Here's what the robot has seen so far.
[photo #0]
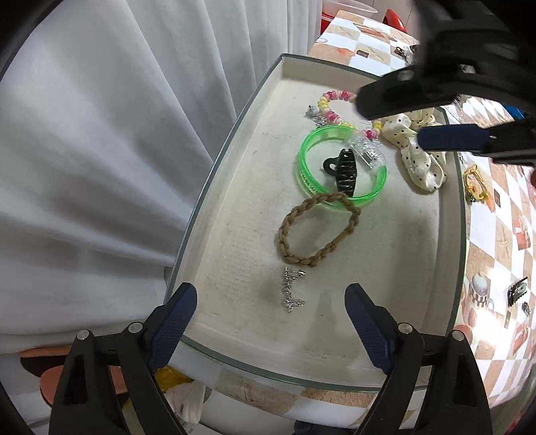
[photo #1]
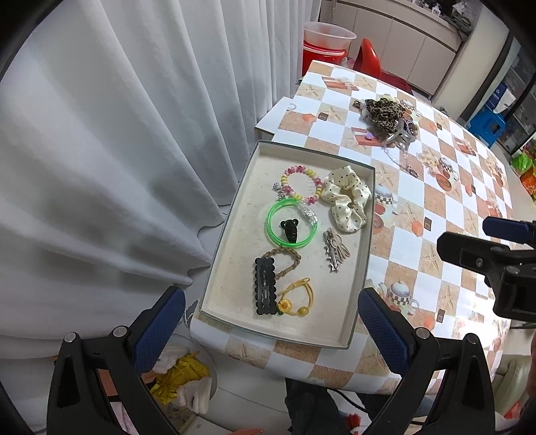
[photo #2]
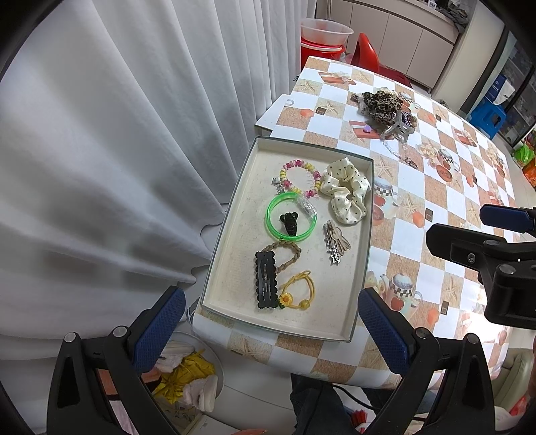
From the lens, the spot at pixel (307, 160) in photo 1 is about 35 centimetres away.
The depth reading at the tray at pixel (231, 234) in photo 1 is 32 centimetres.
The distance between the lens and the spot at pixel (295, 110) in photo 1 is 41 centimetres.
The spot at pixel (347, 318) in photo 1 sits 27 centimetres from the camera.
